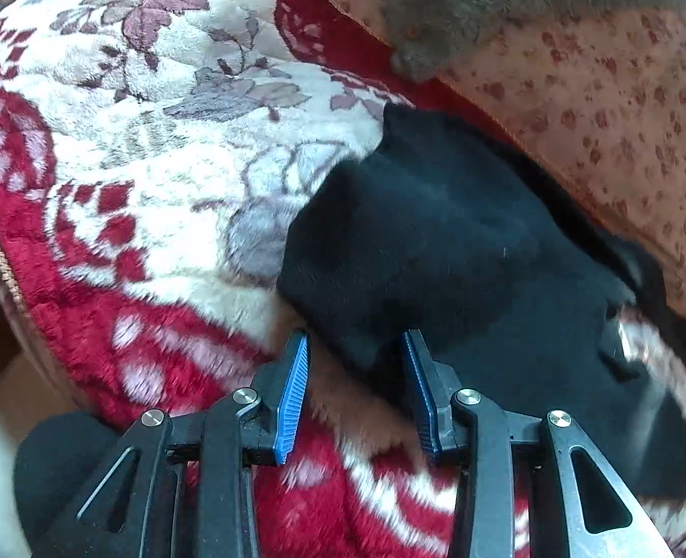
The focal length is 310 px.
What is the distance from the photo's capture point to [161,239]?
146mm

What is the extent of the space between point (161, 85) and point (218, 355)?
258 mm

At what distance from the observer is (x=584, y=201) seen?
349 mm

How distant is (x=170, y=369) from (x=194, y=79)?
0.272 m

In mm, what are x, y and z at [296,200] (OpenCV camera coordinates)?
(-28, -46, 180)

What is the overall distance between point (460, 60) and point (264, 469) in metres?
0.470

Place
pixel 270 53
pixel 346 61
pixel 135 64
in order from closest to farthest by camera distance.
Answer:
pixel 135 64
pixel 270 53
pixel 346 61

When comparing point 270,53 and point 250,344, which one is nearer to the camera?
point 250,344

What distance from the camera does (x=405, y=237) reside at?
0.413ft

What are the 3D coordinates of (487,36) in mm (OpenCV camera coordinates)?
(195, -329, 298)

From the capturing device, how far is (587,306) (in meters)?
0.173

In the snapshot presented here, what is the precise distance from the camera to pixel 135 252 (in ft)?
0.455

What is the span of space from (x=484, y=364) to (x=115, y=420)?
183mm

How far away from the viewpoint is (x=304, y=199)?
18.2cm

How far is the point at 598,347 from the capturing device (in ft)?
0.533

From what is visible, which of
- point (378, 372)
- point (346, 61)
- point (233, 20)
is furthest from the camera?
point (346, 61)

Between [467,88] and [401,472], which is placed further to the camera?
[467,88]

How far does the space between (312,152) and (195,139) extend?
8.7cm

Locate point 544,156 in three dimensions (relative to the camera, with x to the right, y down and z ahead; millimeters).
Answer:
(283, -171, 351)

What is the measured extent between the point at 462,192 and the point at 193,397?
190mm

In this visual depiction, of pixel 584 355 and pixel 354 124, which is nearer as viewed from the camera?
pixel 584 355

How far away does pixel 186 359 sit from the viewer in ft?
0.402

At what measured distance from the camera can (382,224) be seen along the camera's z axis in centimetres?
12.5
